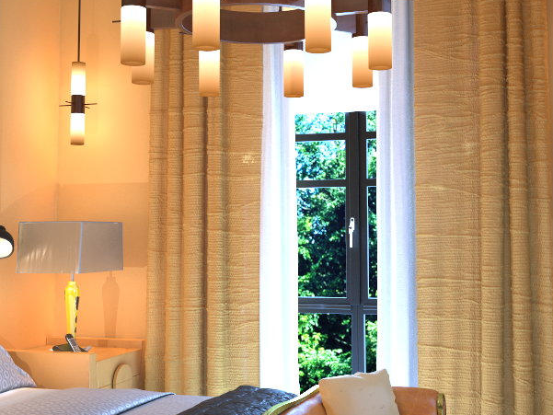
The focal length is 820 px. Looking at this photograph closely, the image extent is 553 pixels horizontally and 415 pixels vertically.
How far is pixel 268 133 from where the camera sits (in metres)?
4.91

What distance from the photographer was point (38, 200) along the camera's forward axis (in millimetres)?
5352

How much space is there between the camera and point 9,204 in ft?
16.6

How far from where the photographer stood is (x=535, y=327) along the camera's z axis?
4408 mm

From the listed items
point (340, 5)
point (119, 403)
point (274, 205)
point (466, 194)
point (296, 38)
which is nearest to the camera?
point (340, 5)

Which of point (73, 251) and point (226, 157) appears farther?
point (226, 157)

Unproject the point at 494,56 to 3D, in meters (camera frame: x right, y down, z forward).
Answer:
(1.21, -0.83, 4.44)

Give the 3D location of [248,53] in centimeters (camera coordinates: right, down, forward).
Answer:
(-17, -94, 496)

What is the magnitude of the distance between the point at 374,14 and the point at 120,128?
2862mm

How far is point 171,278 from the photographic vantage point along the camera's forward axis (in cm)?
501

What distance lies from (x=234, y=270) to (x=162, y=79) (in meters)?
1.28

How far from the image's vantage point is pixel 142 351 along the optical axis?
521 centimetres

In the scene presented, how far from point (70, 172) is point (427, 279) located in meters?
2.50

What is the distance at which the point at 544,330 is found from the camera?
14.3 ft

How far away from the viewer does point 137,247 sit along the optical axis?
5.34 m

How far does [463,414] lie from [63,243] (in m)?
2.44

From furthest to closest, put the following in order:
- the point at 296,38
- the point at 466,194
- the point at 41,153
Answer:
1. the point at 41,153
2. the point at 466,194
3. the point at 296,38

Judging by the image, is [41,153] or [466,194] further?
[41,153]

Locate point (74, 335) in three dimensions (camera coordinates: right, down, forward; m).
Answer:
(-1.20, 0.76, 4.94)

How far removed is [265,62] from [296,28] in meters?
1.62

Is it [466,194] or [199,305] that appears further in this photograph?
[199,305]

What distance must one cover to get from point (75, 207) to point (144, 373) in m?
1.19

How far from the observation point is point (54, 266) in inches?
186
